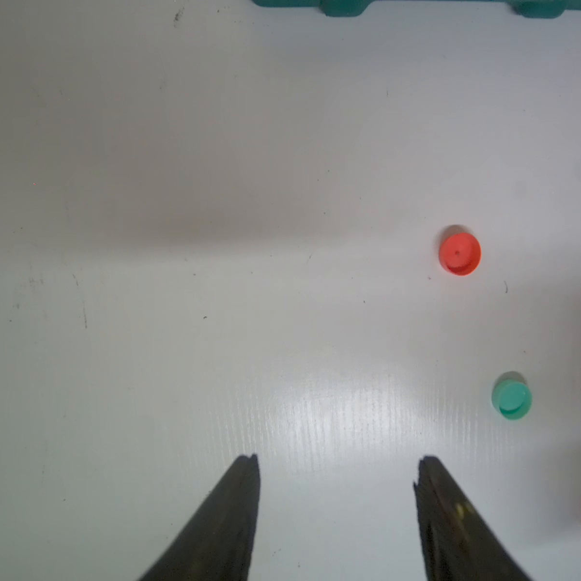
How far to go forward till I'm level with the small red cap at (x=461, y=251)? Around 142 millimetres to go.
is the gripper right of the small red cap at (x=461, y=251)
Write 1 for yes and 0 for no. 0
